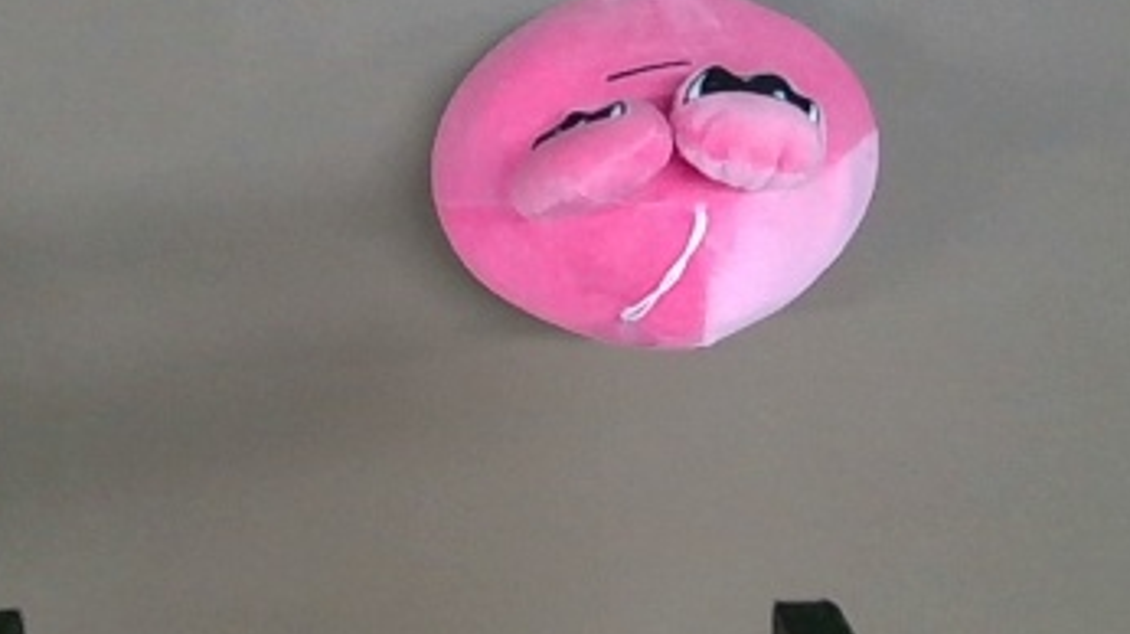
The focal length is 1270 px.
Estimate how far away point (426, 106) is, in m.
0.62
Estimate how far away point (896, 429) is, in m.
0.63
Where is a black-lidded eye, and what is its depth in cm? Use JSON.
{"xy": [713, 80], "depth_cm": 45.7}
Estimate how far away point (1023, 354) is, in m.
0.63
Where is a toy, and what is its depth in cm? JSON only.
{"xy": [654, 161], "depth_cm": 44.3}
